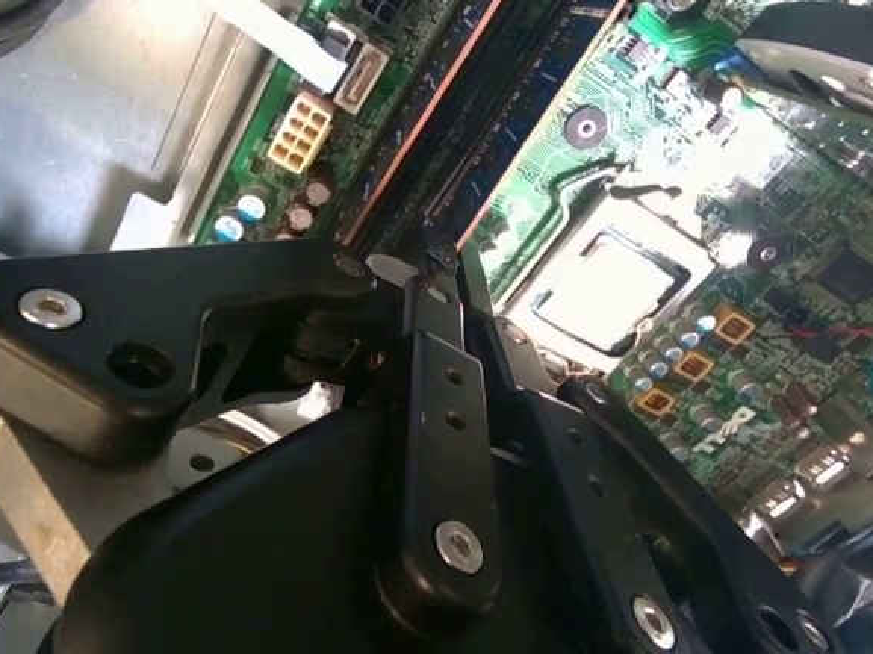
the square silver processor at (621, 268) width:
55 mm
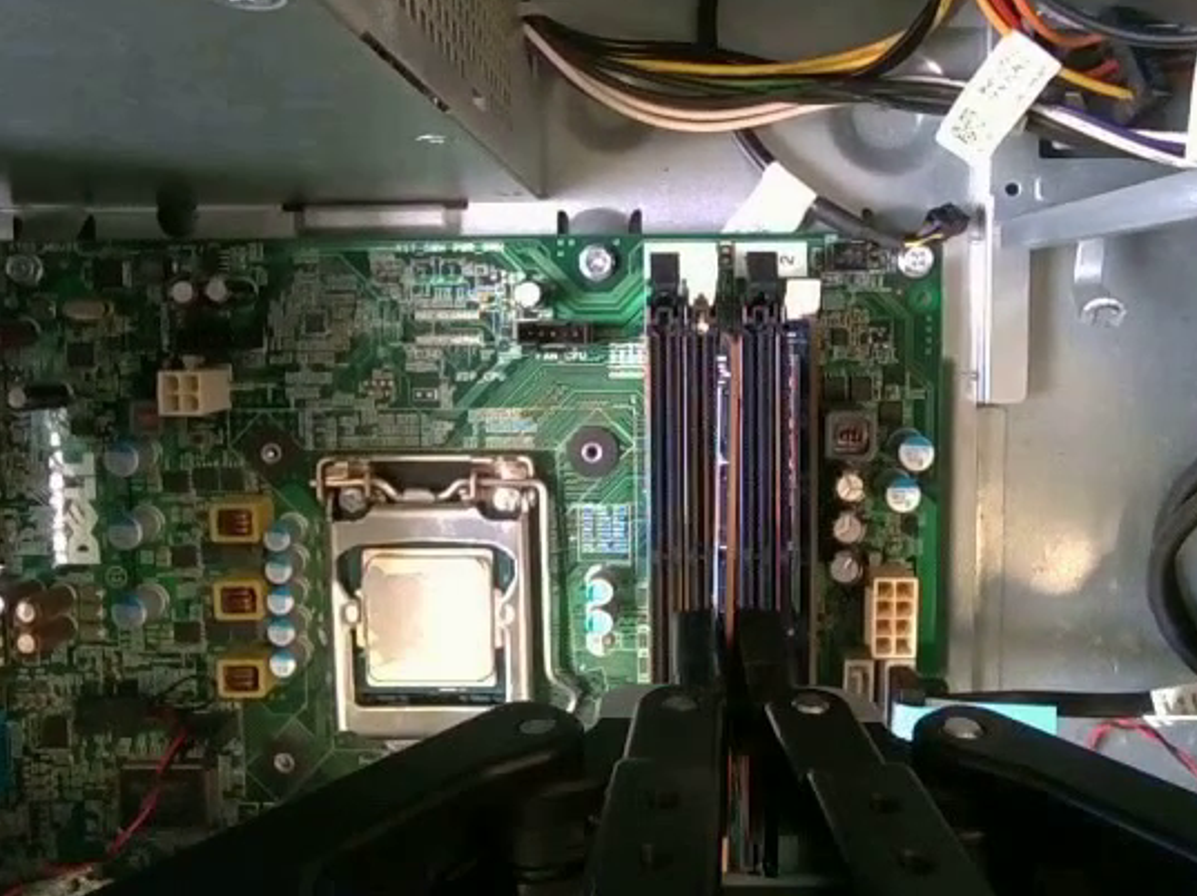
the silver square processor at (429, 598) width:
30 mm
